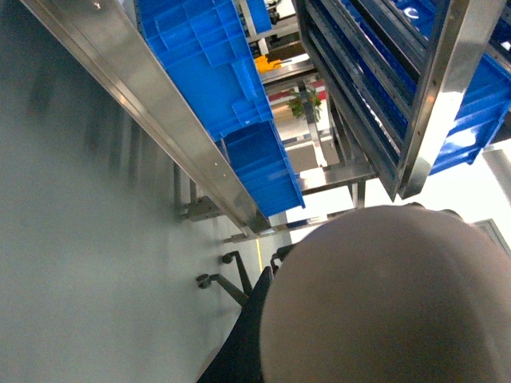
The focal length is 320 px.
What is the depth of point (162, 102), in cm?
60.8
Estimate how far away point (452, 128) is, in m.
0.875
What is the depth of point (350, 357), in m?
0.072
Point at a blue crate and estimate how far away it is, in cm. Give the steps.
Pixel: (258, 155)
Edge pixels: (241, 180), (289, 161)
Span in the image = sqrt((289 - 241)**2 + (180 - 161)**2) = 52 px
Real span ~ 15.1 cm
Distance = focal length * real span / span in the image = 320 * 15.1 / 52 = 92.9 cm
